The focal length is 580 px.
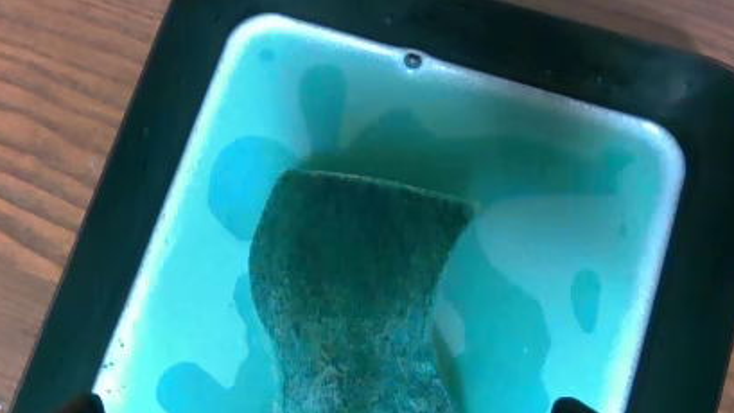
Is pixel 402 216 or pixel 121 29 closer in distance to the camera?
pixel 402 216

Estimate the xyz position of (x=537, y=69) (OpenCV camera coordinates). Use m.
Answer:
(0.058, -0.047, 0.206)

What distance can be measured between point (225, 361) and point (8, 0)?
0.171 m

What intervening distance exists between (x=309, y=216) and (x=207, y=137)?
0.199 feet

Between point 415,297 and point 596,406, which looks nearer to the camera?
point 415,297

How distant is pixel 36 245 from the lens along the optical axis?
209 mm

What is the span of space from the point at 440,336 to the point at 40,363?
12.6cm

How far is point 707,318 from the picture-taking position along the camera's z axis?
0.591 ft

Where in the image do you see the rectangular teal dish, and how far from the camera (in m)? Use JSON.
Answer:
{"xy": [196, 149], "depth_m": 0.210}

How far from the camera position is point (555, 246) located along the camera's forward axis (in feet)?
0.672

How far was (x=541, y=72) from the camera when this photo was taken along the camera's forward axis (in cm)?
20.6

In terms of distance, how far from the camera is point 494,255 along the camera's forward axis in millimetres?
204

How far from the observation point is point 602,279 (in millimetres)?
203

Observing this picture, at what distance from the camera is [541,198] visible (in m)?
0.207

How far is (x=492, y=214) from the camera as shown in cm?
20.7

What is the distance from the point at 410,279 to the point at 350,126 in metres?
0.066

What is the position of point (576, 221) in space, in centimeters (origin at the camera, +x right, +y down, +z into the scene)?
(7.2, 0.5, 20.6)

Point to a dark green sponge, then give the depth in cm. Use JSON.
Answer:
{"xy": [358, 345], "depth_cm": 17.0}

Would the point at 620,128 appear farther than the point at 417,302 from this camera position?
Yes
